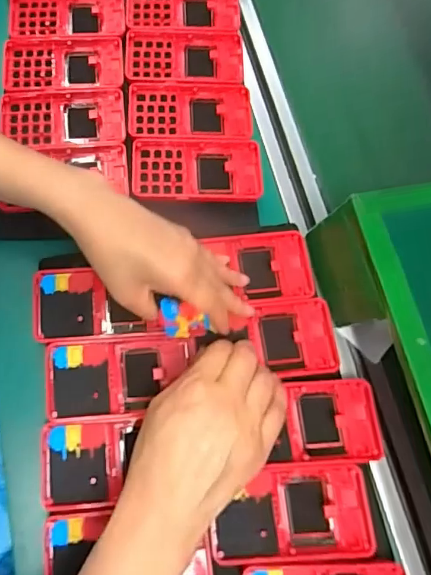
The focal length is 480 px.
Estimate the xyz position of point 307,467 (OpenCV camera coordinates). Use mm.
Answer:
(64, 134, 428)

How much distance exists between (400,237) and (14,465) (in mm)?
393

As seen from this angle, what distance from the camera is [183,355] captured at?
0.43m

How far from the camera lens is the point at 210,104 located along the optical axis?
0.47 metres

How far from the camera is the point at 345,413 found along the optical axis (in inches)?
17.64

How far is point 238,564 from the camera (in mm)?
404

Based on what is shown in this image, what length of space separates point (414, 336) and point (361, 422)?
107mm

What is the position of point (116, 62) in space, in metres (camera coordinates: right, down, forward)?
(-0.107, -0.244, 0.464)

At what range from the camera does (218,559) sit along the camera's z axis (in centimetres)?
40.2

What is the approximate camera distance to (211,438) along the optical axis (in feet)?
1.11

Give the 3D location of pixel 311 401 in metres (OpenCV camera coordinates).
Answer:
(0.072, 0.088, 0.450)

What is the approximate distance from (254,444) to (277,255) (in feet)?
0.58

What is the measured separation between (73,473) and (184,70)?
1.302 ft

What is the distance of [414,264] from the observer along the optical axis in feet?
1.30

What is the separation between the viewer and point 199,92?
1.549ft

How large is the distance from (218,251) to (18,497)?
28.7cm

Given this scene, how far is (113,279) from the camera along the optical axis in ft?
1.14
